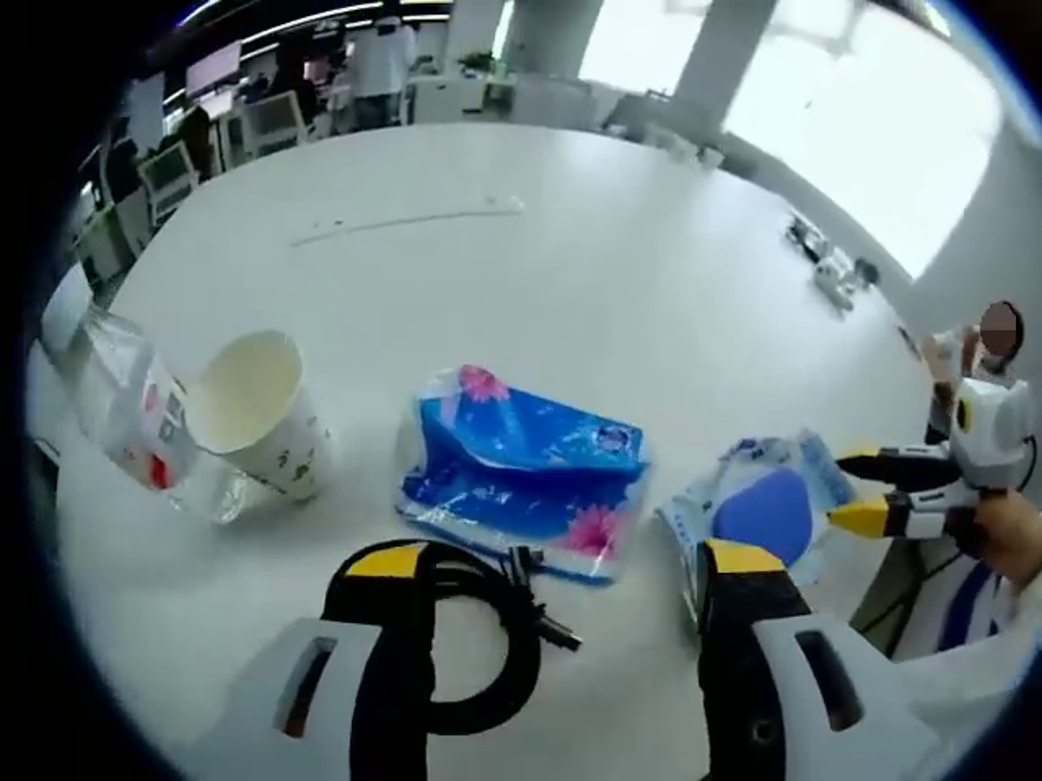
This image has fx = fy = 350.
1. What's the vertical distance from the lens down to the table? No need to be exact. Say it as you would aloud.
nineteen centimetres
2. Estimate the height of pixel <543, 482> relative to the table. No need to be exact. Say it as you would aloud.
two centimetres
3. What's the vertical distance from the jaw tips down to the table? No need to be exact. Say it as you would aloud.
seven centimetres
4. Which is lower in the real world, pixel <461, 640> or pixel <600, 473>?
pixel <461, 640>
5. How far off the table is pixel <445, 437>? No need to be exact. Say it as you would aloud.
three centimetres
